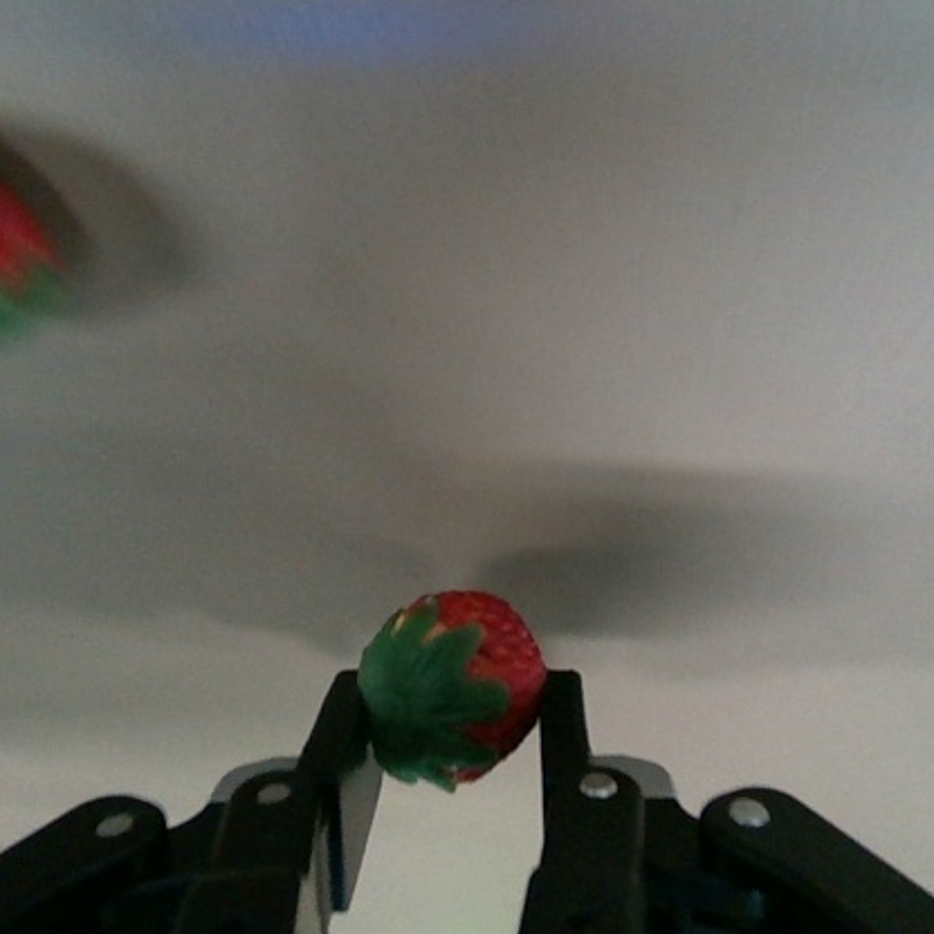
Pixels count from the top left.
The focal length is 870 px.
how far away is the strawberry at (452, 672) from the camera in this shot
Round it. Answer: Close to 0.14 meters.
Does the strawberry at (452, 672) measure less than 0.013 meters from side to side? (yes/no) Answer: No
